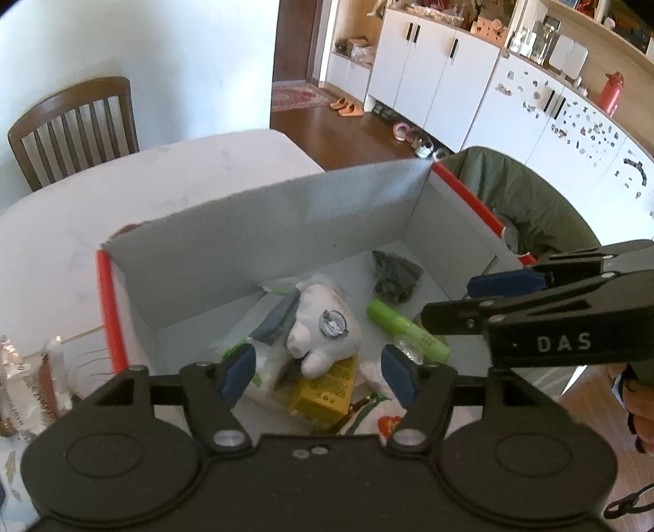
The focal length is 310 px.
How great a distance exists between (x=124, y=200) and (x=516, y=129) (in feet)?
5.847

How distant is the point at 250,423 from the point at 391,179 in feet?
0.745

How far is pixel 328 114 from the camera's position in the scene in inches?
85.68

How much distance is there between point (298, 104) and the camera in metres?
2.203

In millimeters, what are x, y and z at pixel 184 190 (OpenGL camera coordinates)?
(-173, 112, -343)

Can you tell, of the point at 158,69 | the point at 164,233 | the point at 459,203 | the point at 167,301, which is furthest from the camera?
the point at 158,69

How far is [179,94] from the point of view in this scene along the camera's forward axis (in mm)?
868

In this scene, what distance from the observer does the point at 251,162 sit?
393 mm

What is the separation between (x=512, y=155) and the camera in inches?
54.00

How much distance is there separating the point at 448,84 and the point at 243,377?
205.3 cm

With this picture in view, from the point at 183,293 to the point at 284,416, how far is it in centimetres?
12.2

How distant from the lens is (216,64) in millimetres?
850

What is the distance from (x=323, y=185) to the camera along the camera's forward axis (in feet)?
0.719

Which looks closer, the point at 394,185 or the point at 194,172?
the point at 394,185

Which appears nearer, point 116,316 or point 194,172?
point 116,316

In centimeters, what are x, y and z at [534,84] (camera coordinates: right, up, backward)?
(110.5, 101.6, -104.6)

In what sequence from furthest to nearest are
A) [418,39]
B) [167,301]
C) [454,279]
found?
1. [418,39]
2. [454,279]
3. [167,301]

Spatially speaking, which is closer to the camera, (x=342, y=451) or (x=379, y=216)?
(x=342, y=451)

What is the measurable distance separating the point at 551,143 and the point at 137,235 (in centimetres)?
176.0

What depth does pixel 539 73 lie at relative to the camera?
3.251 ft

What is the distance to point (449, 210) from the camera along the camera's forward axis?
259 millimetres

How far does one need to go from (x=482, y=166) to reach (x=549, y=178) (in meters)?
1.173

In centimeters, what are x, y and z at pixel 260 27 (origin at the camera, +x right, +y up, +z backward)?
(-22.3, 91.3, -80.7)
